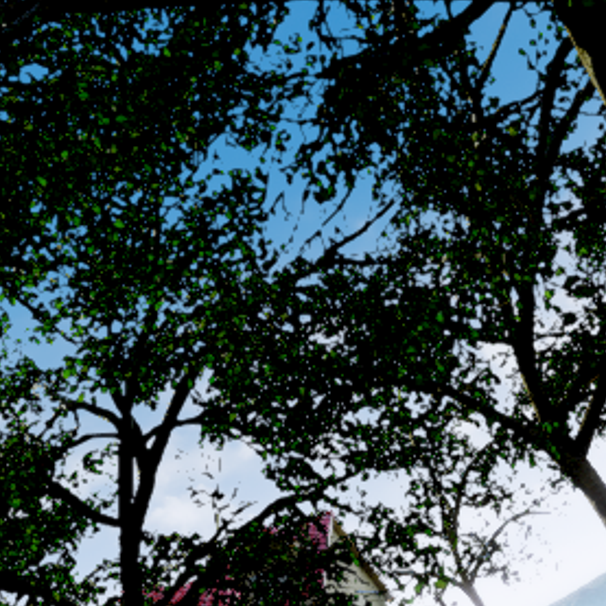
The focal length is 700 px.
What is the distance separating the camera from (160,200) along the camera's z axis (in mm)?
11353

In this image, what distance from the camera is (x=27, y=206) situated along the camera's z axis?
20.7ft

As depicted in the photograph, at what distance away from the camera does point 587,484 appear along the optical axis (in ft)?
46.2

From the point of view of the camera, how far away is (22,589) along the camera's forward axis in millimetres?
12912

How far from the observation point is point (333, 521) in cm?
2845

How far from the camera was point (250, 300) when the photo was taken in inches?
421

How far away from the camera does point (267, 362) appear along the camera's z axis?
10262 mm

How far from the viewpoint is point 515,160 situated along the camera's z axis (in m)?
5.72
